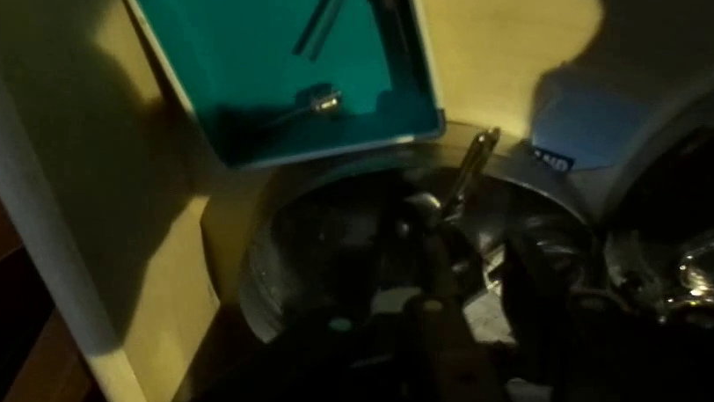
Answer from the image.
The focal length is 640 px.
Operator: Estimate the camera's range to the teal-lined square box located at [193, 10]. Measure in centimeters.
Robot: ~16.9 centimeters
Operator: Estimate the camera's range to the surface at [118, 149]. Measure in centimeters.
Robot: ~16.8 centimeters
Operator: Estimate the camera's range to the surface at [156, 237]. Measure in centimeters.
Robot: ~19.6 centimeters
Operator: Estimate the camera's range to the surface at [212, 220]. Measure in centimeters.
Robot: ~23.3 centimeters
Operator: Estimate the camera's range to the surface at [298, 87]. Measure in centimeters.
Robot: ~18.7 centimeters
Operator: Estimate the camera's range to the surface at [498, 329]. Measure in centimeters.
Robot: ~24.0 centimeters
